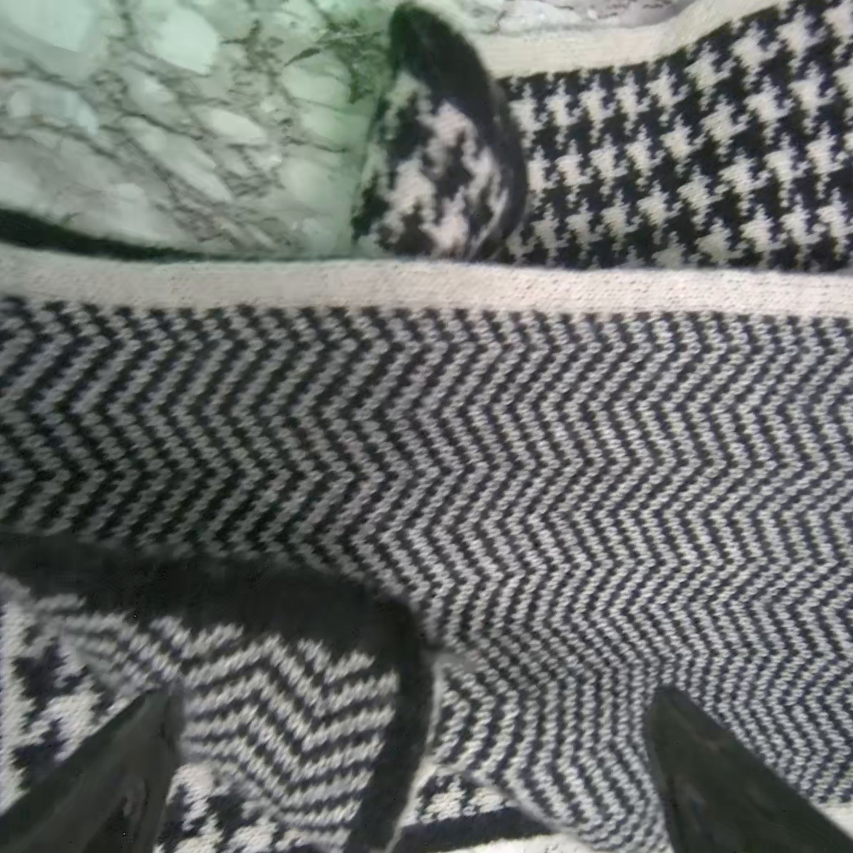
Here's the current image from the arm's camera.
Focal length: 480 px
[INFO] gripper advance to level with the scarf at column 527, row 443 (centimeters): 9
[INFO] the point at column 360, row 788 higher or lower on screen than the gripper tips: lower
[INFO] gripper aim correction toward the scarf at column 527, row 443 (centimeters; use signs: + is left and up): -5, +1
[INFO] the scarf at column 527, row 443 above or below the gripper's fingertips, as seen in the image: above
